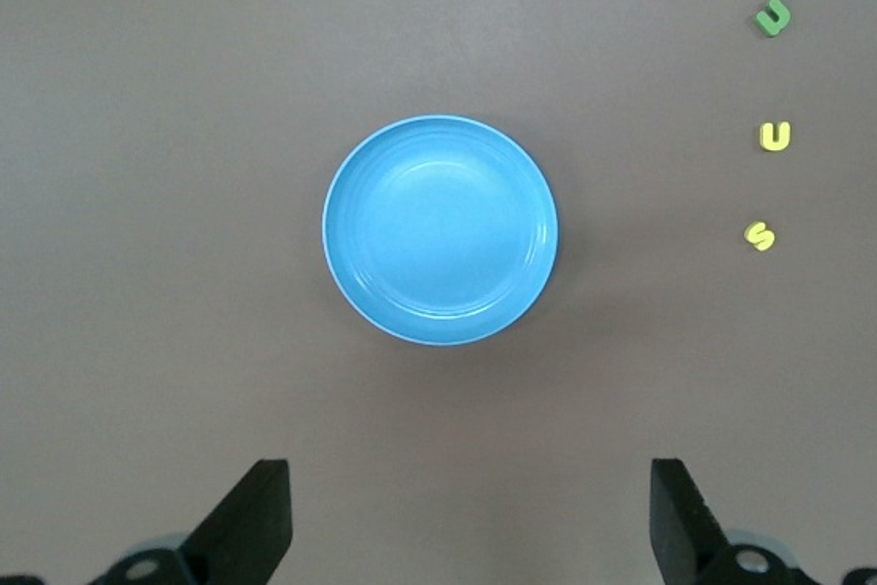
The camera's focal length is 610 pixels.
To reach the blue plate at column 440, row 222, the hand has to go left.
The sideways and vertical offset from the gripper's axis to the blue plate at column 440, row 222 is 0.052 m to the left and 0.046 m up.
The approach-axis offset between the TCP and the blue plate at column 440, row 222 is 0.373 m.
